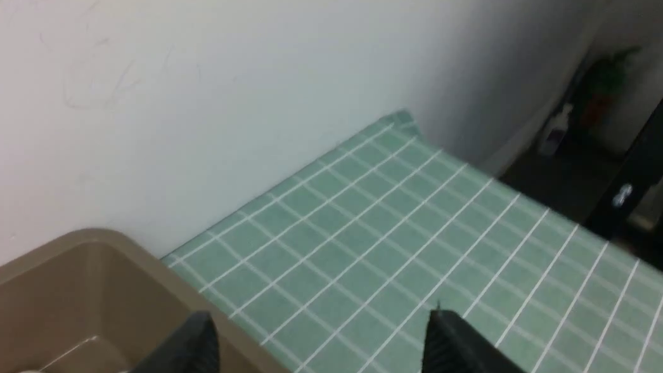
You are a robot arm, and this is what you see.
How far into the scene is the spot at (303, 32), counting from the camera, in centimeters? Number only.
50.4
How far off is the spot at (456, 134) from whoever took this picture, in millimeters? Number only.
1022
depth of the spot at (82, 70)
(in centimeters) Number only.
35.4
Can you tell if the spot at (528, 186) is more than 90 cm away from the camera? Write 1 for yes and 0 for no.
1
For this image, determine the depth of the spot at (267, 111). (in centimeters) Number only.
53.4
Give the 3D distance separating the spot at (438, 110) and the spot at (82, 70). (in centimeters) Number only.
61.1
